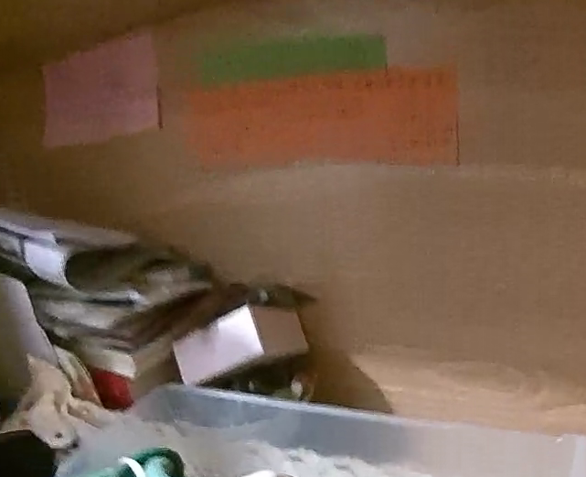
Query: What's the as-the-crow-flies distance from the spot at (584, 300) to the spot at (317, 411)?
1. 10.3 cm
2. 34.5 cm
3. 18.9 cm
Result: 3
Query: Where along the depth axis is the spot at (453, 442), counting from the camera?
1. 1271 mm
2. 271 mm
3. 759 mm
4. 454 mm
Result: 2
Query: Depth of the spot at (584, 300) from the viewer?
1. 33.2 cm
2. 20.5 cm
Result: 1
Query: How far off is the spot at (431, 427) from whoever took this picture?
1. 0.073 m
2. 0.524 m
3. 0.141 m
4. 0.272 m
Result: 4
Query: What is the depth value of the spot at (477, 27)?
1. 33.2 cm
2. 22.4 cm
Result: 1
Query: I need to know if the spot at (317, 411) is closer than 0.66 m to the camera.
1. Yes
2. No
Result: 1
